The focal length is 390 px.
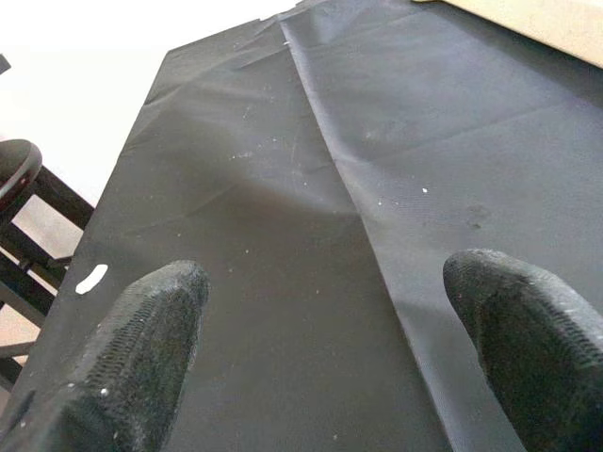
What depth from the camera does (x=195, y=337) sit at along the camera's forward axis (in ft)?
0.286

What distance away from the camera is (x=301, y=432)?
151 mm

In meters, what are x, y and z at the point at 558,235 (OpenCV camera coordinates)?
(0.117, 0.004, 0.174)

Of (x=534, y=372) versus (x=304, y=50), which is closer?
(x=534, y=372)

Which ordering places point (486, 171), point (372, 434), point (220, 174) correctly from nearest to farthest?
point (372, 434) → point (486, 171) → point (220, 174)

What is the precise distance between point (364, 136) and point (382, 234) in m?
0.100

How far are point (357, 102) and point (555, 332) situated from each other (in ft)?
0.925

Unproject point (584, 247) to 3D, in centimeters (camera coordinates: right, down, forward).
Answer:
(12.3, 0.9, 16.6)

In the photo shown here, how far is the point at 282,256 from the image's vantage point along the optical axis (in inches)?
8.79

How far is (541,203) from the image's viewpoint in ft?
0.624

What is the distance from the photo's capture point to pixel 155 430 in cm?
6.7

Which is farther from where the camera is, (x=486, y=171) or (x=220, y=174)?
(x=220, y=174)

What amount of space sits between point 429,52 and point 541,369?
331 millimetres

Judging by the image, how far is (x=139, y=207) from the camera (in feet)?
1.010

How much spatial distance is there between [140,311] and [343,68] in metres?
0.349

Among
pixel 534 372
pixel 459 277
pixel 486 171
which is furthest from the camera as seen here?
pixel 486 171

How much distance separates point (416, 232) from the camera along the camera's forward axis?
204 mm

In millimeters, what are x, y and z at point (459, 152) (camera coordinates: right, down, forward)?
(96, -46, 236)

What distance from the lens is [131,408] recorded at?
0.061 meters

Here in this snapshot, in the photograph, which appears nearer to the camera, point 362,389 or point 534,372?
point 534,372

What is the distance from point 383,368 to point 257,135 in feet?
0.752

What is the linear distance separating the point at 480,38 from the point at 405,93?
0.092 meters

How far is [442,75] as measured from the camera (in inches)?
11.94
